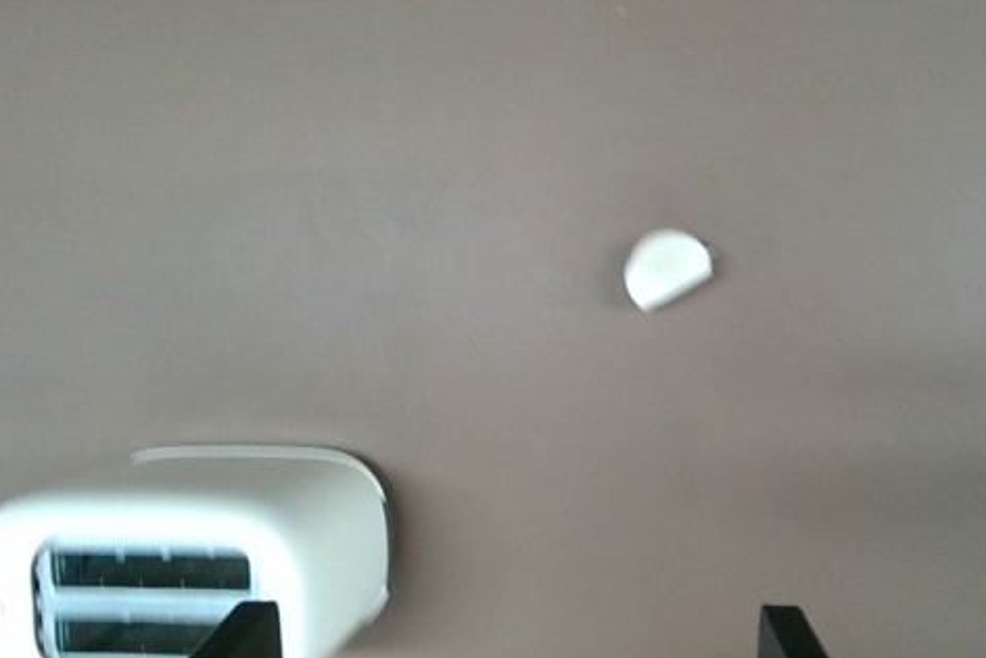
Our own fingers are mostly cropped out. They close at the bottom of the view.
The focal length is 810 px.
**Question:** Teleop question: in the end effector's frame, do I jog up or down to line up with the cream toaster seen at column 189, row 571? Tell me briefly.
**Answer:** The gripper should go down.

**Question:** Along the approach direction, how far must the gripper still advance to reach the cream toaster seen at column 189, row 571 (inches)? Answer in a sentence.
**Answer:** Moving straight along its axis, the tool tip reaches the level of the cream toaster seen at column 189, row 571 after 12.9 inches.

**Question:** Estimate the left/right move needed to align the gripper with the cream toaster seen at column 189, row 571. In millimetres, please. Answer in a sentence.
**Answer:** The lateral offset of the cream toaster seen at column 189, row 571 from the gripper fingertips is 228 millimetres left.

